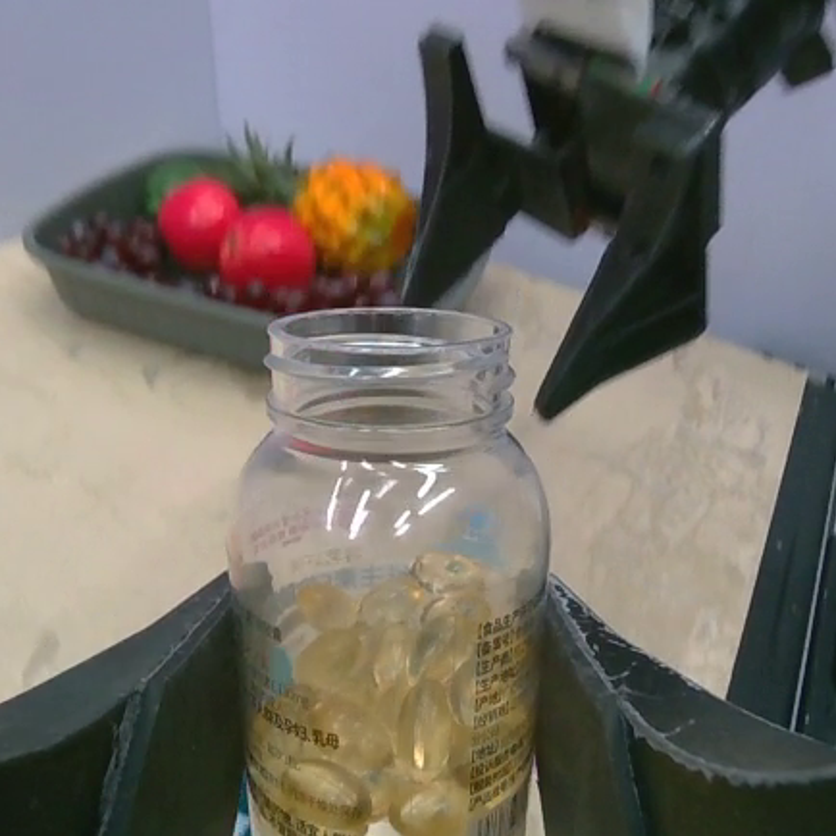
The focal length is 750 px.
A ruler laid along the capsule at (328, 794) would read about 14 millimetres.
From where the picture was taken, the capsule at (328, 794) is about 108 millimetres away.
